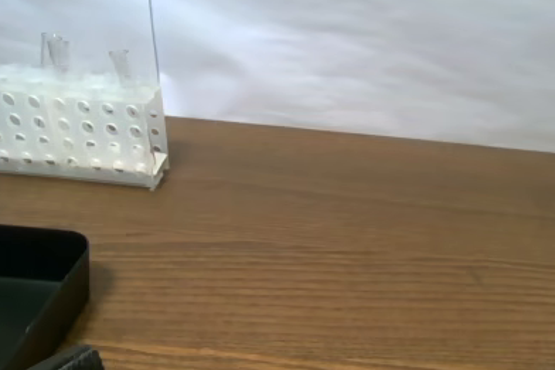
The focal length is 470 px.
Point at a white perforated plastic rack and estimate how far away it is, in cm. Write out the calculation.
Position in the image: (54, 124)
Endpoints: (53, 176), (58, 69)
Apparent size = √((58 - 53)² + (176 - 69)²) = 107 px
Real size ≈ 10.2 cm
Distance = focal length · real size / apparent size = 470 · 10.2 / 107 = 44.8 cm
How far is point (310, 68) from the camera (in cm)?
57.8
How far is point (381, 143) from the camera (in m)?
0.610
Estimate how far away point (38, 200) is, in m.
0.427
